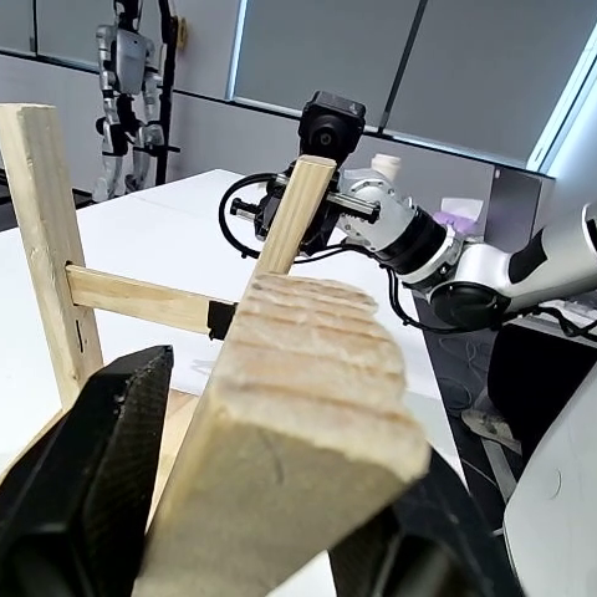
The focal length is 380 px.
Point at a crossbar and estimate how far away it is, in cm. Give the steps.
Position in the image: (139, 299)
Edges: (68, 283), (208, 316)
Span in the image = √((208 − 68)² + (316 − 283)²) = 144 px
Actual span ≈ 8.7 cm
Distance from the camera = focal length × actual span / span in the image = 380 × 8.7 / 144 = 23.0 cm
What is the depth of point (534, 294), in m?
0.354
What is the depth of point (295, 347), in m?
0.069
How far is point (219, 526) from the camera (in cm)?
6.2
